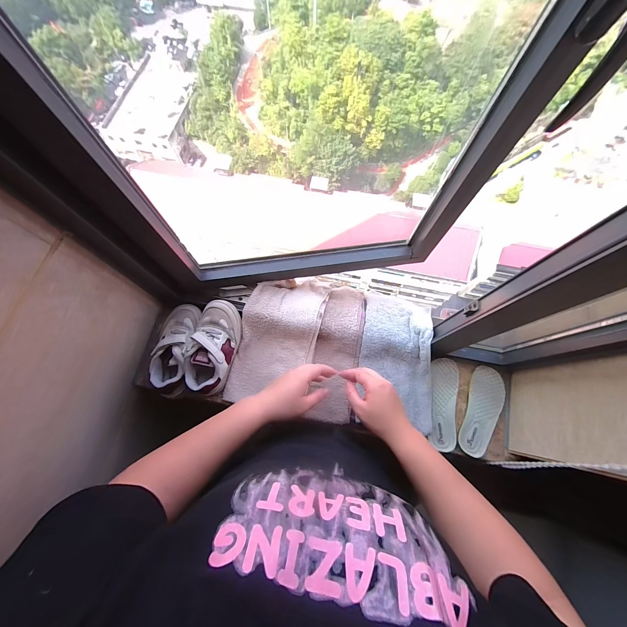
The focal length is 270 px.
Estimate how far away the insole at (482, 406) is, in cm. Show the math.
Edges: (493, 368), (472, 457)
Actual span across the line of sight ≈ 19.3 cm
Span in pixels = √((493 − 472)² + (457 − 368)²) = 91 px
Depth = focal length × actual span / span in pixels = 270 × 19.3 / 91 = 57.3 cm
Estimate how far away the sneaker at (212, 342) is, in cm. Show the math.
Edges: (228, 302), (196, 393)
Actual span across the line of sight ≈ 19.9 cm
Span in pixels = √((228 − 196)² + (393 − 302)²) = 96 px
Depth = focal length × actual span / span in pixels = 270 × 19.9 / 96 = 56.0 cm
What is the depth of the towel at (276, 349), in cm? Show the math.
Edges: (266, 282), (233, 403)
Actual span across the line of sight ≈ 27.2 cm
Span in pixels = √((266 − 233)² + (403 − 282)²) = 125 px
Depth = focal length × actual span / span in pixels = 270 × 27.2 / 125 = 58.8 cm
